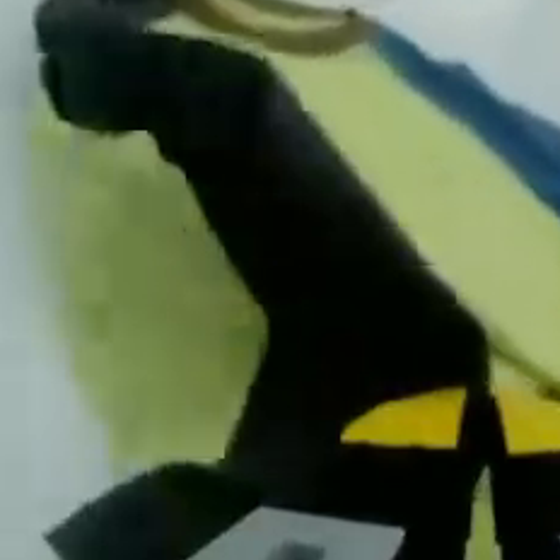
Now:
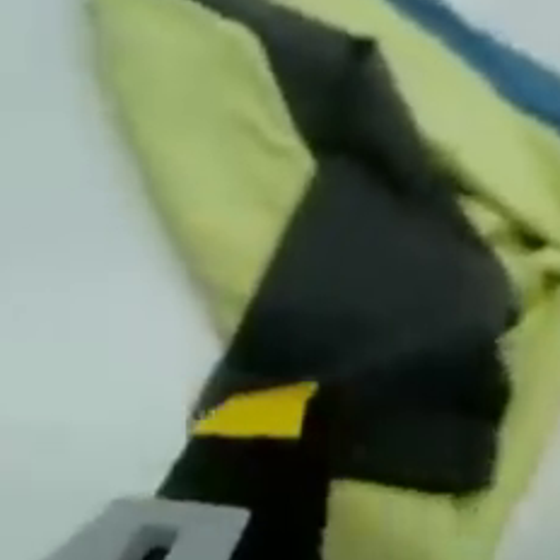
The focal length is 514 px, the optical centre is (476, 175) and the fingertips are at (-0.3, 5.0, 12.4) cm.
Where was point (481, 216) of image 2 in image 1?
[503, 384]
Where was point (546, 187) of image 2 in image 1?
out of view
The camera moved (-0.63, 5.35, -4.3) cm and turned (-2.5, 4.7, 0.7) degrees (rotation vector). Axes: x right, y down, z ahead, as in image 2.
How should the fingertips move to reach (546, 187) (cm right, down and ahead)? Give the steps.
Match in image 1: out of view, so can't triangulate
Depth by eye ≈ 27.5 cm
Right of the camera = (x − centre x) × depth / focal length = (546 − 476) × 27.5 / 514 = 3.7 cm
Down from the camera = (y − centre y) × depth / focal length = (187 − 175) × 27.5 / 514 = 0.6 cm
From the fingertips = (right, down, depth) − fingertips = (3.7, 0.6, 27.5) − (-0.3, 5.0, 12.4) = (4.0, -4.4, 15.1) cm
Is that point where the fingertips would close? no
